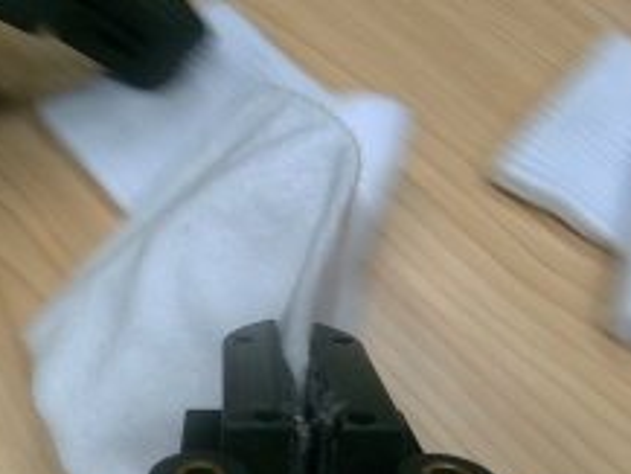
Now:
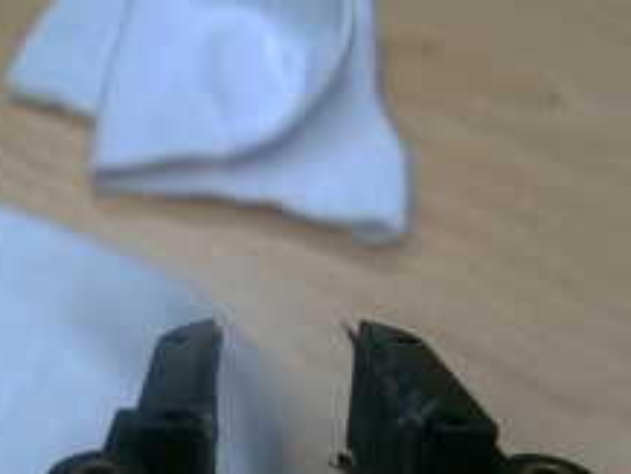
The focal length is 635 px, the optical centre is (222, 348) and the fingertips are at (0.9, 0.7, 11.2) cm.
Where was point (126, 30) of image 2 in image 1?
out of view
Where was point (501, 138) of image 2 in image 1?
out of view
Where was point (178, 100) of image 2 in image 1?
out of view
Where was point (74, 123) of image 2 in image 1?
[578, 242]
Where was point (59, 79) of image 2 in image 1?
[564, 182]
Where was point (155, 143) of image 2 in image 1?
out of view
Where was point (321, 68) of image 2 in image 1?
out of view
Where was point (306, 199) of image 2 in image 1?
out of view
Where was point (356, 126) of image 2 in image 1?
out of view
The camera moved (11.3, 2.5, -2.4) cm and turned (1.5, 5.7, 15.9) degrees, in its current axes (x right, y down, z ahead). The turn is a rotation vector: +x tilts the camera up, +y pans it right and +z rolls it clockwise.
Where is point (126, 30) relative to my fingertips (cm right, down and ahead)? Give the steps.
Same point in image 1: out of view, so can't triangulate
Depth by eye ≈ 20.1 cm
Right of the camera = (x − centre x) × depth / focal length = (126 − 222) × 20.1 / 635 = -3.0 cm
Down from the camera = (y − centre y) × depth / focal length = (30 − 348) × 20.1 / 635 = -10.1 cm
From the fingertips = (right, down, depth) − fingertips = (-3.0, -10.1, 20.1) − (0.9, 0.7, 11.2) = (-3.9, -10.8, 8.9) cm
Between the fingers? no
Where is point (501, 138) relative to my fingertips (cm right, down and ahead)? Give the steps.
Same point in image 1: out of view, so can't triangulate
Depth by eye ≈ 18.9 cm
Right of the camera = (x − centre x) × depth / focal length = (501 − 222) × 18.9 / 635 = 8.3 cm
Down from the camera = (y − centre y) × depth / focal length = (138 − 348) × 18.9 / 635 = -6.3 cm
From the fingertips = (right, down, depth) − fingertips = (8.3, -6.3, 18.9) − (0.9, 0.7, 11.2) = (7.4, -7.0, 7.7) cm
Between the fingers? no
